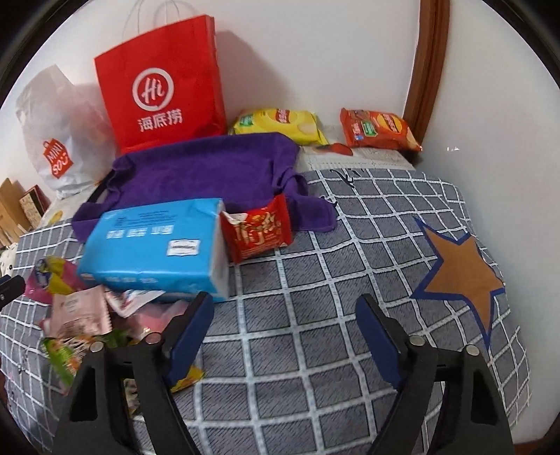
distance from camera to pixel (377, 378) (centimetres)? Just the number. 13
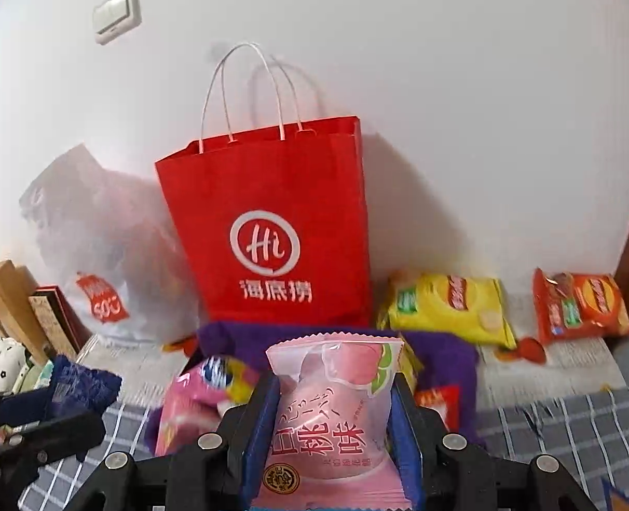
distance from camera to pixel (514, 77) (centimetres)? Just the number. 30
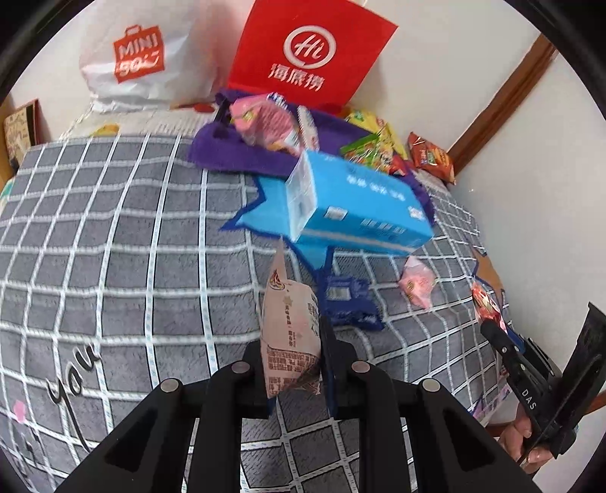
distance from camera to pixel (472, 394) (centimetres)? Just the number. 21
